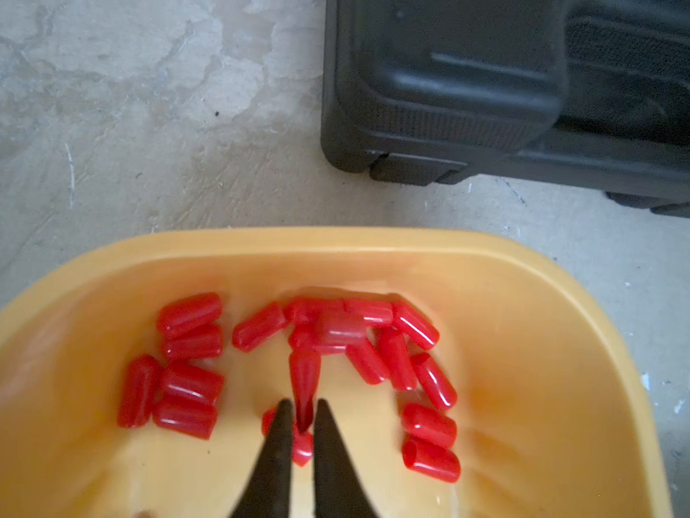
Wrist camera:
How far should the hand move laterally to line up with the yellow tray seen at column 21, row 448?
Left: 7.3 centimeters
